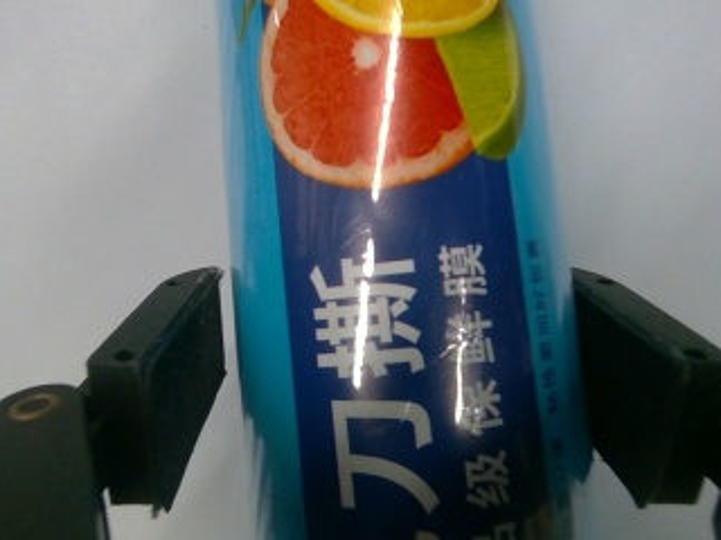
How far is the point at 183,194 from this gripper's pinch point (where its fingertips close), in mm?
59

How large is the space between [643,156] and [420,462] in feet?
0.30

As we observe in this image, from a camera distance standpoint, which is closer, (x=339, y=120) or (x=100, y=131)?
(x=339, y=120)

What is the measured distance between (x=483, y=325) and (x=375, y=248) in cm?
1.7

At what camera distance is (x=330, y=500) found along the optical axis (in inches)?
2.45

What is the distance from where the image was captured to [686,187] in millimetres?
111

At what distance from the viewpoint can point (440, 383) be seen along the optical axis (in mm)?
61

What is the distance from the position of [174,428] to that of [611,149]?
0.351 feet

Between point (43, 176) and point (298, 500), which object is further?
point (43, 176)

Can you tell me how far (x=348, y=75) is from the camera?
2.48 inches

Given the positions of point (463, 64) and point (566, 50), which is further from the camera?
point (566, 50)

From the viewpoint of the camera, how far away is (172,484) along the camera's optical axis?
7.2cm

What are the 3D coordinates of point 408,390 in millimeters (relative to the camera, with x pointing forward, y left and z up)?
(61, -6, -15)

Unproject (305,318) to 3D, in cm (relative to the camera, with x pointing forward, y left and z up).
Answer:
(6.4, 0.7, -0.6)

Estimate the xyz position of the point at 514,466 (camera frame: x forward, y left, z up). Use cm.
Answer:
(6.3, -1.9, -2.5)

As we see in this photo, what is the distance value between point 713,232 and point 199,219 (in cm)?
12.0

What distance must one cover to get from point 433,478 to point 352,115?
0.05 meters

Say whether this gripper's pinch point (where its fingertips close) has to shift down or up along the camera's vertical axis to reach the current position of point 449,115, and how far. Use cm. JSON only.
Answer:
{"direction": "up", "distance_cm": 2.7}

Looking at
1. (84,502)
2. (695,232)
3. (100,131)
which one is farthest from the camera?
(100,131)

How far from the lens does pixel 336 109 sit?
0.06 metres

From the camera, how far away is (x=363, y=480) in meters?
0.06

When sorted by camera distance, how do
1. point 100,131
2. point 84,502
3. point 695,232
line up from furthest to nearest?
point 100,131
point 695,232
point 84,502

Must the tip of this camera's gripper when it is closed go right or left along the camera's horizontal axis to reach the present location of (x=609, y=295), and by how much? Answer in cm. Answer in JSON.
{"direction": "right", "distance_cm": 3.8}

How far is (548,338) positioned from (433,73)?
0.04 m

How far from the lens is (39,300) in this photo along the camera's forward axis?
0.13m

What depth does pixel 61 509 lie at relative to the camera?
46 millimetres

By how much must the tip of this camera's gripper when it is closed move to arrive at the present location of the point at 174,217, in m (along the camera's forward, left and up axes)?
(0.014, 0.052, 0.022)
